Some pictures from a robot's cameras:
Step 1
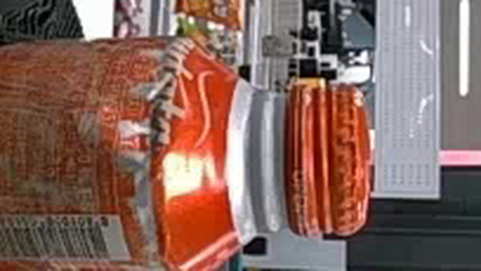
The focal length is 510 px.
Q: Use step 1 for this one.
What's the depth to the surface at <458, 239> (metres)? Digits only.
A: 1.47
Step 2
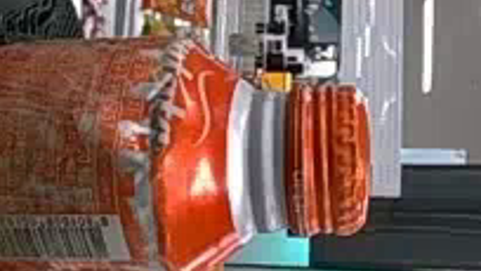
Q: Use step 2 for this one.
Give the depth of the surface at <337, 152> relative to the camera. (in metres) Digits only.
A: 0.12
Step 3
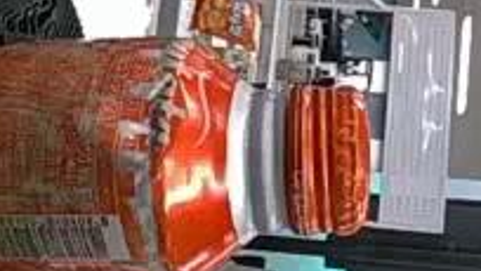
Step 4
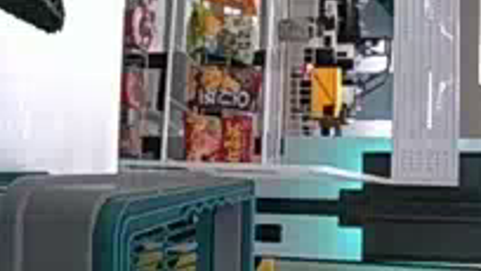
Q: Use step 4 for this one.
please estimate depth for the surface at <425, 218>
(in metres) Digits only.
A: 1.43
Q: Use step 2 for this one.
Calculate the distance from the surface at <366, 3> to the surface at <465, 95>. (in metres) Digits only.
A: 3.60
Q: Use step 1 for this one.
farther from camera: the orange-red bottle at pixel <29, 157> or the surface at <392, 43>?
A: surface at <392, 43>
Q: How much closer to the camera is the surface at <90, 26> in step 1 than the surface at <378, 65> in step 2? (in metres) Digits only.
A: 0.87
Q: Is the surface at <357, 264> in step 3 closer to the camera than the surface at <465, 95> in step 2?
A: Yep
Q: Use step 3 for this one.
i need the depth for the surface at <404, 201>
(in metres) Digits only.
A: 1.50
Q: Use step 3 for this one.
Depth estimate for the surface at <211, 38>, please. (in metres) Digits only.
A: 1.60
